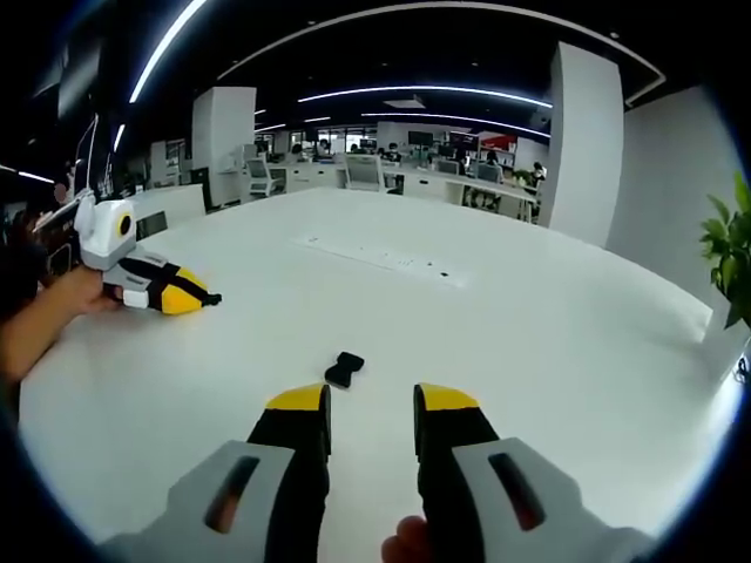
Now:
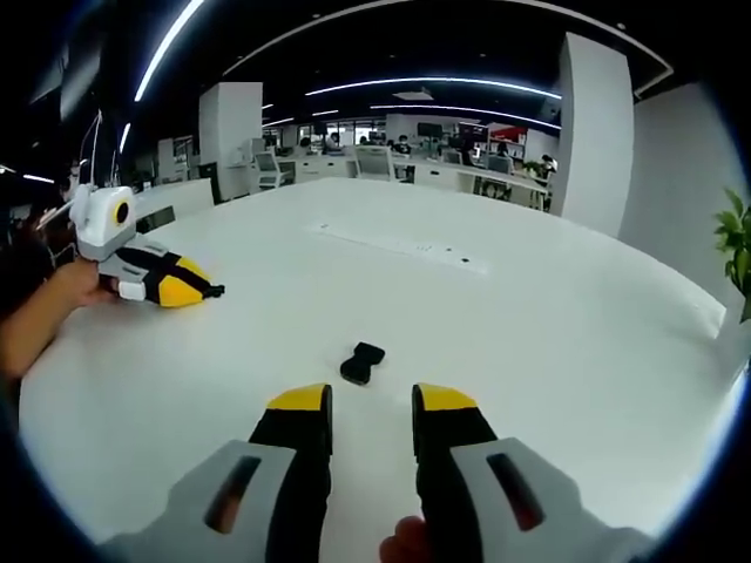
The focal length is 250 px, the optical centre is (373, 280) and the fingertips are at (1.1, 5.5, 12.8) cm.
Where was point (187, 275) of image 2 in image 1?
[186, 284]
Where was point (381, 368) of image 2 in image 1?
[361, 375]
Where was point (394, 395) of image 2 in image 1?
[380, 400]
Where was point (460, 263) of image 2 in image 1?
[440, 277]
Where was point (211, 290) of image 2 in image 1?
[209, 298]
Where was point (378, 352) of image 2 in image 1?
[358, 361]
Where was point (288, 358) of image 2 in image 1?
[279, 365]
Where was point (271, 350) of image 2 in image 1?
[264, 357]
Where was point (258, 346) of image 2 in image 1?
[252, 353]
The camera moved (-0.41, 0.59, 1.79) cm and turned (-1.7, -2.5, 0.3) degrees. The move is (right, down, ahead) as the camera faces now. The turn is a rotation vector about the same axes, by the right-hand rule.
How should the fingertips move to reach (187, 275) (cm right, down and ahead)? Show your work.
Same point in image 1: (186, 284)
Lens distortion: too large to triangulate
Depth ≈ 21.1 cm
Right of the camera ≈ -19.9 cm
Down from the camera ≈ -0.6 cm
Offset = (right, down, depth) − fingertips = (-19.9, -0.6, 21.1) − (1.1, 5.5, 12.8) = (-21.0, -6.1, 8.3) cm
Between the fingers? no
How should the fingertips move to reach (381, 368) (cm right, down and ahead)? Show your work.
Same point in image 1: (361, 375)
Lens distortion: small
Corrected for the turn = (361, 375) rotated by (1.7, 2.5, -0.3) degrees = (372, 367)
Parallax in x = 372 − 381 = -9 px, too small to triangulate
Depth ≈ 16.0 cm
Right of the camera ≈ 0.5 cm
Down from the camera ≈ 5.9 cm
Offset = (right, down, depth) − fingertips = (0.5, 5.9, 16.0) − (1.1, 5.5, 12.8) = (-0.6, 0.4, 3.2) cm
Between the fingers? no
